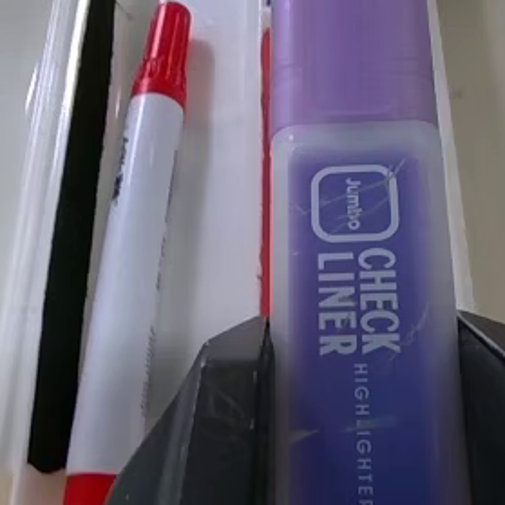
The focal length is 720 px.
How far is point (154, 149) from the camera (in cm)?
16.5
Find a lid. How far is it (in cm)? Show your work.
Pixel: (348, 2)
Edges: (274, 40), (429, 31)
Span in pixels = sqrt((429 - 274)^2 + (40 - 31)^2) = 155 px
Physical span ≈ 2.3 cm
Distance from the camera = focal length * physical span / span in pixels = 720 * 2.3 / 155 = 10.7 cm
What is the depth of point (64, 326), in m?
0.152
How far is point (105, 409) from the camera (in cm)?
14.3
